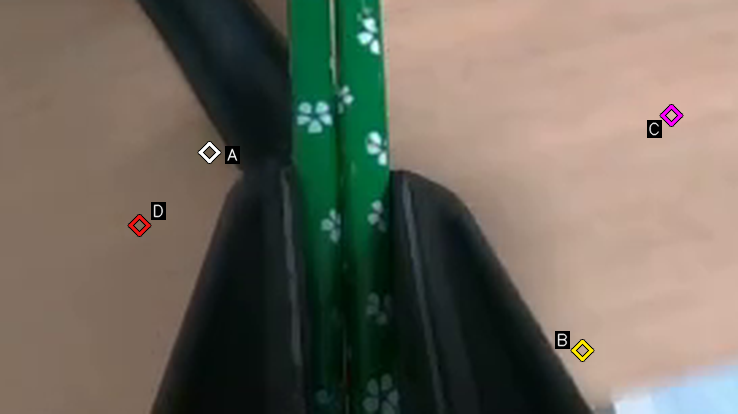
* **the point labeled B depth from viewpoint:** 156 millimeters
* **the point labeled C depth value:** 169 millimeters
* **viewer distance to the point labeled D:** 159 millimeters
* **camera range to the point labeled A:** 164 millimeters
